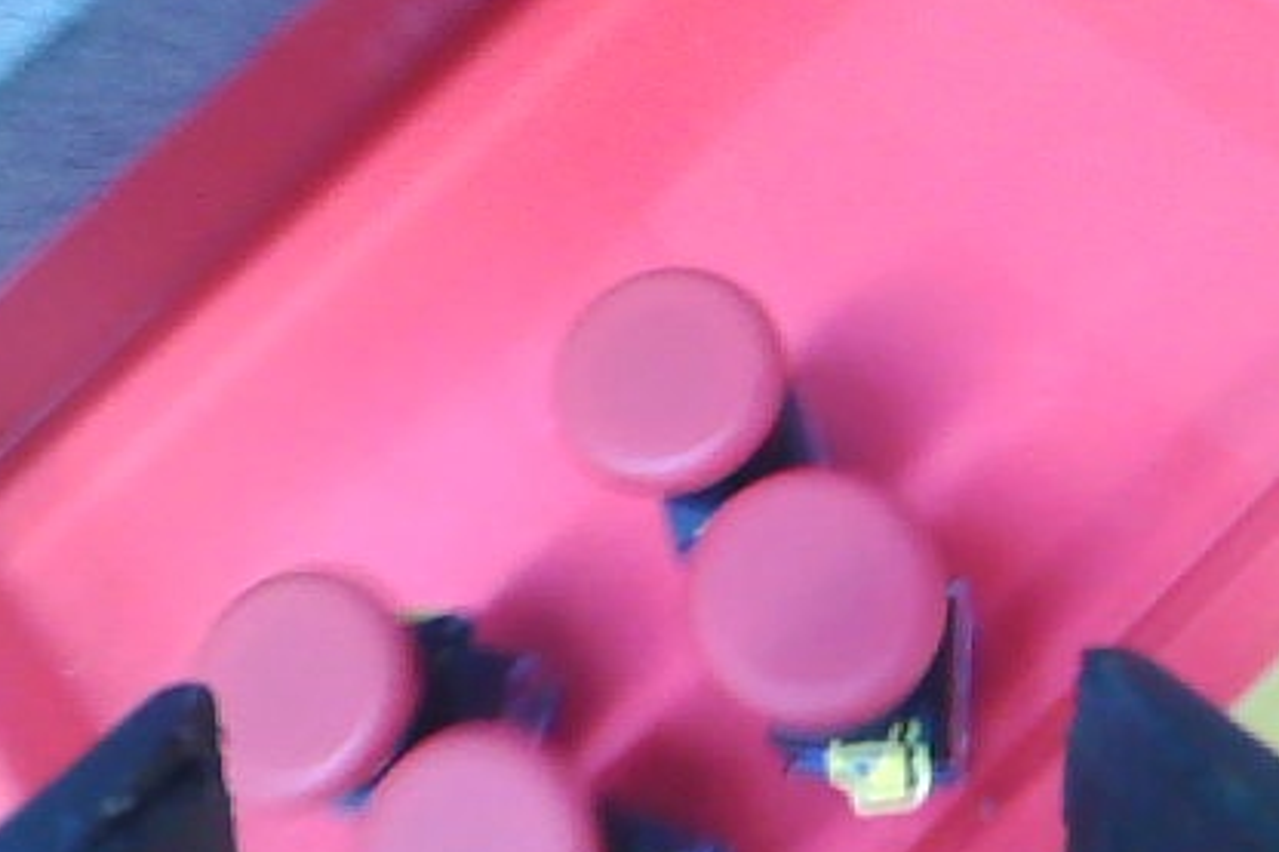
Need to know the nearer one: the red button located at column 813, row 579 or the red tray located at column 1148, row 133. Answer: Pretty sure it's the red button.
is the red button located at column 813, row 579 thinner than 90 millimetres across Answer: Yes.
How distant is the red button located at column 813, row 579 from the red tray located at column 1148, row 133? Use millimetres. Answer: ~147 millimetres
